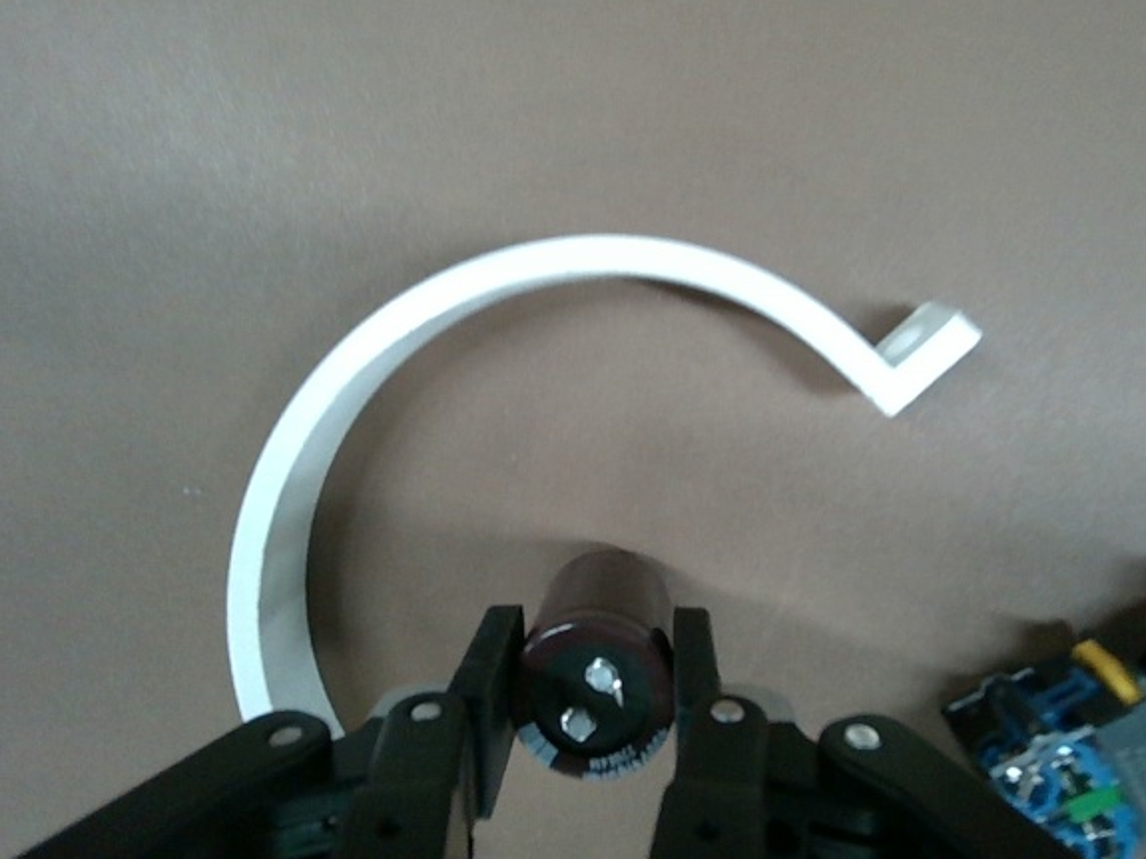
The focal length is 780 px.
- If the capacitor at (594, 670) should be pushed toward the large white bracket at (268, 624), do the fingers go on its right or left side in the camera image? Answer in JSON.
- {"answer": "right"}
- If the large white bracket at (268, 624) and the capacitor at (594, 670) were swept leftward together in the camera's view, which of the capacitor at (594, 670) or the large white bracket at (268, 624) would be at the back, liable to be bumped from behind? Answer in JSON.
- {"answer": "the capacitor"}
